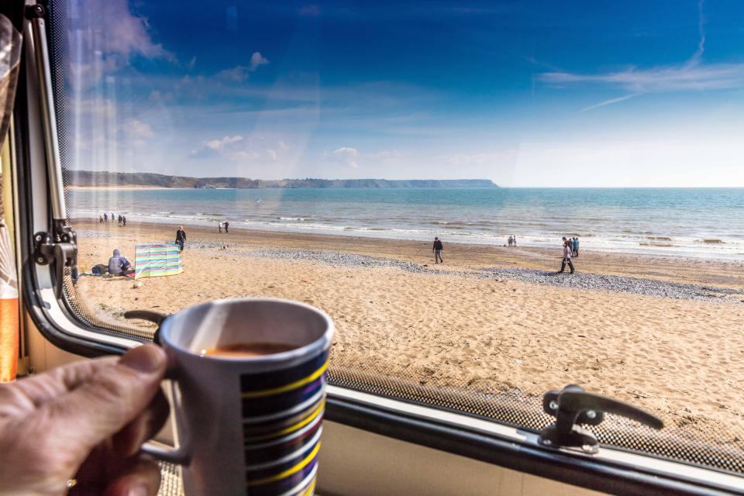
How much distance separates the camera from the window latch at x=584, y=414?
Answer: 0.443 m from the camera.
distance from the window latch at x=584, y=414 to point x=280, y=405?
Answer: The distance is about 0.330 m.
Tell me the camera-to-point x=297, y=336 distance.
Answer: Somewhere near 0.279 m.
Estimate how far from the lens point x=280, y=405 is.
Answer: 0.226 m.
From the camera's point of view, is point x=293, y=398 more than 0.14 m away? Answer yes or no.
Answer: yes
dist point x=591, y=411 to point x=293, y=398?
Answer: roughly 0.327 m
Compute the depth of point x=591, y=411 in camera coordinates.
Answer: It's 0.440 m away.
